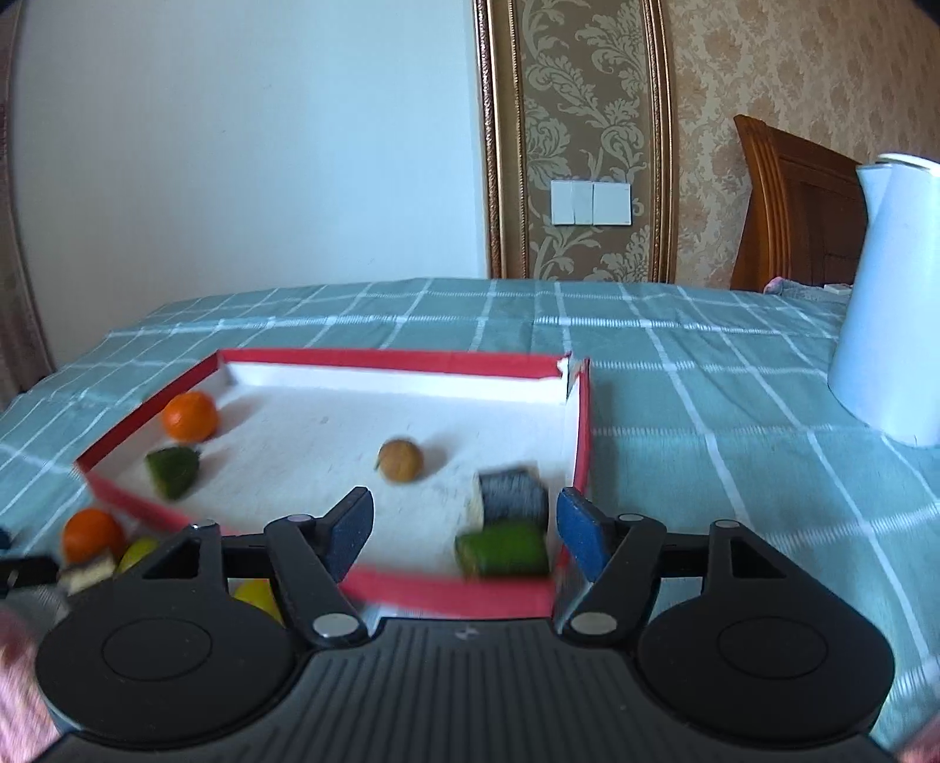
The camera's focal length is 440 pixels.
How wide is the small brown fruit, so I know how far to open the claw? ~0.025 m
Which one is closer to the lens, the small brown fruit or the orange @ (191, 417), in this image? the small brown fruit
How much distance lies between the small brown fruit @ (399, 462) and the orange @ (191, 417), point to point? ~0.167 m
